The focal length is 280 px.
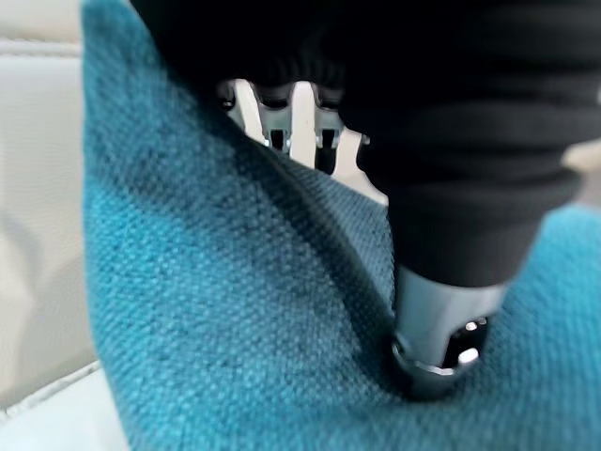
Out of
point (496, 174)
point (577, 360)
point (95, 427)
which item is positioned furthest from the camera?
point (95, 427)

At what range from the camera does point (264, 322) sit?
87 mm

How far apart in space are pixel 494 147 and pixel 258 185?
6.7cm

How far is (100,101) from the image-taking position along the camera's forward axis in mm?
89

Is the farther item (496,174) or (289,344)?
(289,344)

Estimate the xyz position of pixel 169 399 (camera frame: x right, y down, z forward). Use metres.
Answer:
(-0.038, 0.046, 0.078)

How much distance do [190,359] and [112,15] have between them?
105 millimetres

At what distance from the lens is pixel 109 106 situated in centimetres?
8.9

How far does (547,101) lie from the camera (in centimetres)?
4.7

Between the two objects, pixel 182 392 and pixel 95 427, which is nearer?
pixel 182 392

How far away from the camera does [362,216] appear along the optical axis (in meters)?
0.11

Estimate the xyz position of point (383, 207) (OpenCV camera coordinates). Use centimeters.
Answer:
(3.0, -1.0, 11.3)

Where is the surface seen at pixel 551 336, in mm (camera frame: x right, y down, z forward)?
(70, 30, 82)

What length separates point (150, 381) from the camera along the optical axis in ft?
0.26

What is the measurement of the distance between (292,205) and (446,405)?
7.3cm

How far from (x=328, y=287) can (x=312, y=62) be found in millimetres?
64

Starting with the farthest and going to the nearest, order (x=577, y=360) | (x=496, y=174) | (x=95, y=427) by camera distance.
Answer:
(x=95, y=427) → (x=577, y=360) → (x=496, y=174)

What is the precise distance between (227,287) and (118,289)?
32 mm

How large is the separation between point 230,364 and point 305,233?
45 millimetres

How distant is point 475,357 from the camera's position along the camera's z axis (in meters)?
0.08

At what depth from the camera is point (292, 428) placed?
0.08 metres

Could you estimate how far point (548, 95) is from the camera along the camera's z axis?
46 millimetres
